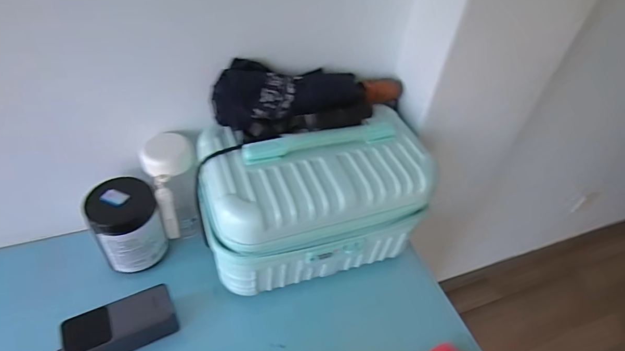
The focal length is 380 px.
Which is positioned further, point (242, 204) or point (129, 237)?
point (129, 237)

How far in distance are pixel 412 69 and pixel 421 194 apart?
8.73 inches

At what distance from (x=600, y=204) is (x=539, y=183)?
0.386 meters

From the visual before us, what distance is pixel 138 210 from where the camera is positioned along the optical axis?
51.3 cm

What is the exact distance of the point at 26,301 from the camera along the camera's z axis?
3.085 feet

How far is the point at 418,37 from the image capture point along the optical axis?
0.587 metres

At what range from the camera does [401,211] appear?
0.517 m

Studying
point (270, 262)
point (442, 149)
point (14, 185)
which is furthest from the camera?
point (442, 149)

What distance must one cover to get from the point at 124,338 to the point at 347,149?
372mm

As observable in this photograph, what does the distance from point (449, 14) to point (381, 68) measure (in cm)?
14.7

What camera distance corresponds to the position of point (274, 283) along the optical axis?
0.534m

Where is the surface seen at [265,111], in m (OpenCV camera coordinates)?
(-0.062, -0.085, 0.503)

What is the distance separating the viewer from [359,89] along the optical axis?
1.910ft

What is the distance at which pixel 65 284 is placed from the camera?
1013 mm

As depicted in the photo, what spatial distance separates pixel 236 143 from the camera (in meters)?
0.511

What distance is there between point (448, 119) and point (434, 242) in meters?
0.453

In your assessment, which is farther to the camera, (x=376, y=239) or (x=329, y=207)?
(x=376, y=239)

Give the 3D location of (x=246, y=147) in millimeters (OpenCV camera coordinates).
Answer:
(-84, -36, 482)

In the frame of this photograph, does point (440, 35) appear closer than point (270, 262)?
No

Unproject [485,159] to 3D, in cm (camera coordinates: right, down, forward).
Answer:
(64.2, -5.9, 140.2)

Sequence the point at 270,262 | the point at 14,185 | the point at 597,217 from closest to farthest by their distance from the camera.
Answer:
1. the point at 270,262
2. the point at 14,185
3. the point at 597,217

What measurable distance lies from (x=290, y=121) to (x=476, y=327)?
1290 mm

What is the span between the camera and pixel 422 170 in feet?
1.680
